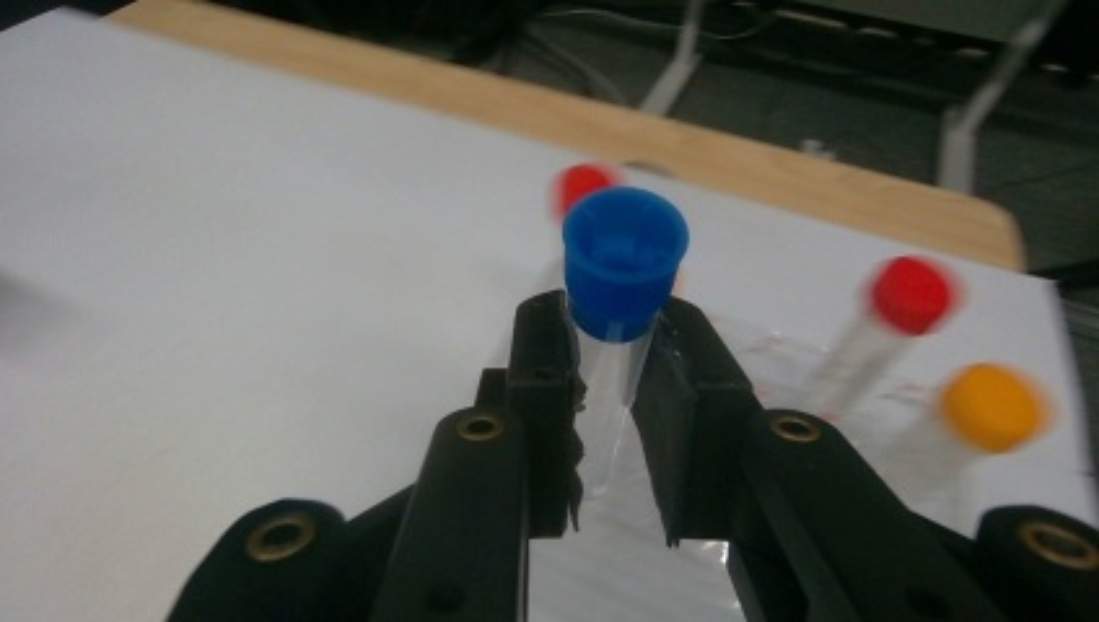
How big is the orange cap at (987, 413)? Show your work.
Actual size ≈ 2.1 cm
Endpoints: (962, 439), (1023, 378)
Size in pixels = sqrt((1023 - 962)^2 + (439 - 378)^2) = 86 px
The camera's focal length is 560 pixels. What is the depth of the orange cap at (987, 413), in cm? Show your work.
Depth = focal length * actual size / size in pixels = 560 * 2.1 / 86 = 13.7 cm
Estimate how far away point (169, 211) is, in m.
0.345
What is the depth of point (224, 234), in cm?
33.4
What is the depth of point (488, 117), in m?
0.447
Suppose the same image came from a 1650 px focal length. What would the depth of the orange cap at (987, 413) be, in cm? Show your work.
Depth = focal length * actual size / size in pixels = 1650 * 2.1 / 86 = 40.3 cm
